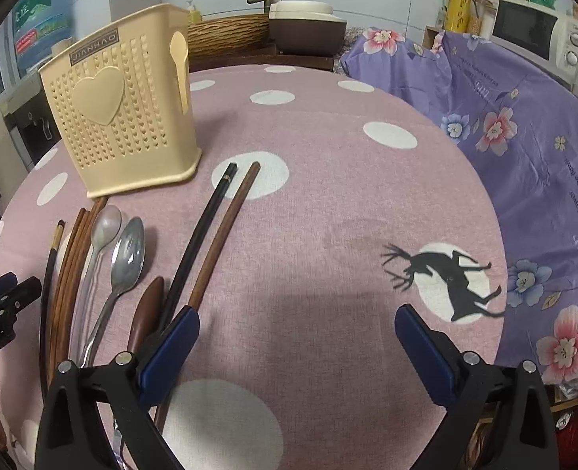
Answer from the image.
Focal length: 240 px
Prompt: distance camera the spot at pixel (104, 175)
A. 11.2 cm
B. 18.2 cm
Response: B

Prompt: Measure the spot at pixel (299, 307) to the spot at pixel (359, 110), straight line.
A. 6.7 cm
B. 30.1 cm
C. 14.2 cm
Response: B

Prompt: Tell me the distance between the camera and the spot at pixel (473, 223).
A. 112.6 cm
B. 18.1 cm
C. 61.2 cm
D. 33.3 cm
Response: B

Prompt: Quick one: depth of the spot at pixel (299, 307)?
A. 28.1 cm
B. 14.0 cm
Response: B

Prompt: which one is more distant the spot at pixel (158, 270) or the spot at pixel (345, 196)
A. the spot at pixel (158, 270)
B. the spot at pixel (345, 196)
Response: B

